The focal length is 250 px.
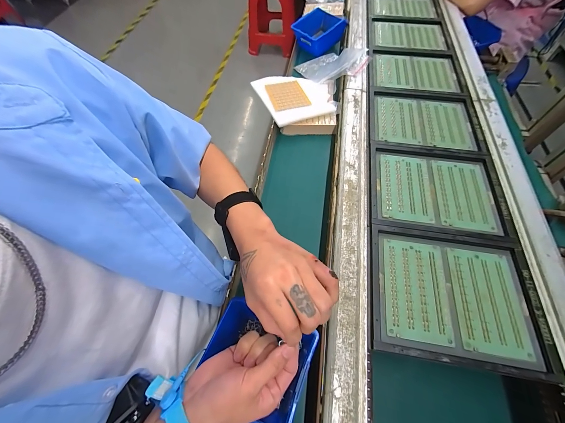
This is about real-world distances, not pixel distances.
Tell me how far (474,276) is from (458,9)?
2.716ft

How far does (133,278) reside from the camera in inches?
9.48

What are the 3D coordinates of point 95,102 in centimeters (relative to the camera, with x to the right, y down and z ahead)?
(-15.7, -9.2, 20.9)

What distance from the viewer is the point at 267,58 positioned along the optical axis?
193.4cm

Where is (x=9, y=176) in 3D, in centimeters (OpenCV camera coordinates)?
(-17.2, -2.2, 15.7)

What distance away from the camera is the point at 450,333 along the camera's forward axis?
32.5 cm

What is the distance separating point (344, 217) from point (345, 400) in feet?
0.791

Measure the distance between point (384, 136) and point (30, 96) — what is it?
510 millimetres

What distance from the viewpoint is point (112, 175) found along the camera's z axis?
0.197 metres

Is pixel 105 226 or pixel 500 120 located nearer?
pixel 105 226

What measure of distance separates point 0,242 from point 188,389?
0.217 meters

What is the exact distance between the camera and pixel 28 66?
17.7 centimetres

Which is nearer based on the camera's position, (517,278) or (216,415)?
(216,415)

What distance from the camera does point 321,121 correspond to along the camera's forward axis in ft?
1.870

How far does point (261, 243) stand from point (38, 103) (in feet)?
0.715

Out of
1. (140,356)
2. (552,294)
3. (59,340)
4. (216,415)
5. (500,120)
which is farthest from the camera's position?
(500,120)

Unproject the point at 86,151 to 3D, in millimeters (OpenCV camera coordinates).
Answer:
(-148, -45, 188)

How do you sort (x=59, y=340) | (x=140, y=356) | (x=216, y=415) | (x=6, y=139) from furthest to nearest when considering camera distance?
(x=140, y=356), (x=216, y=415), (x=59, y=340), (x=6, y=139)

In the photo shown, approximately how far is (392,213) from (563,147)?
49.4 centimetres

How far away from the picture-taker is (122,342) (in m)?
0.247

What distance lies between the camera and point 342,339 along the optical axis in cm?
31.7

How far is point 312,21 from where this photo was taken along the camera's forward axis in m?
0.788

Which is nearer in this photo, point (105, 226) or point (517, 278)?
point (105, 226)
